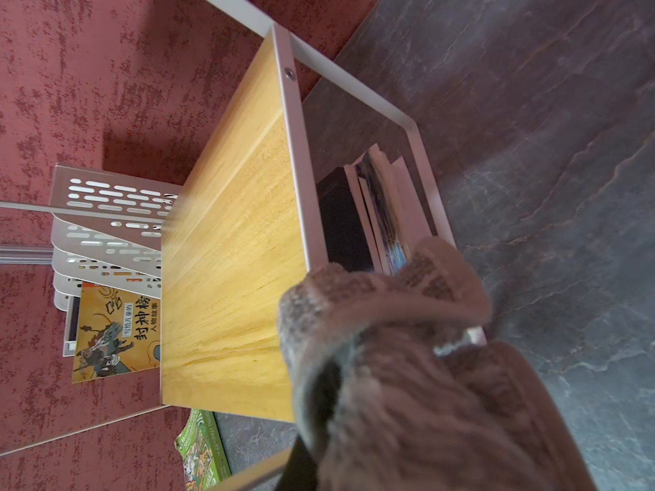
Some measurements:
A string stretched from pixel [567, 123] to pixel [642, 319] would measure 12.1 cm.
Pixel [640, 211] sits 15.4 cm from the camera.
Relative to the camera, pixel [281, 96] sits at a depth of 14.8 cm.
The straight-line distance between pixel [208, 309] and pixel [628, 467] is 27.9 cm.
